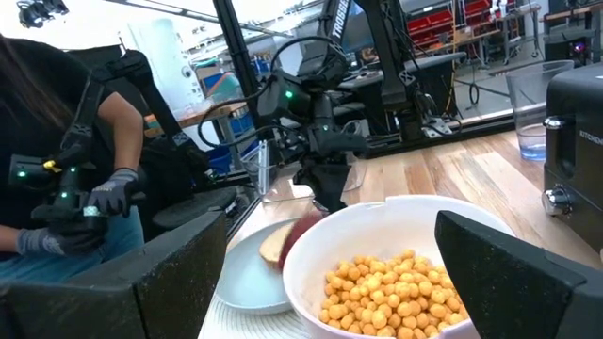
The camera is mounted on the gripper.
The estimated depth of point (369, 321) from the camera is 0.260 m.
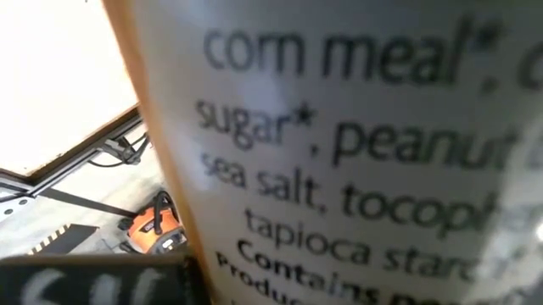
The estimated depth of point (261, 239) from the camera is 0.038 m.
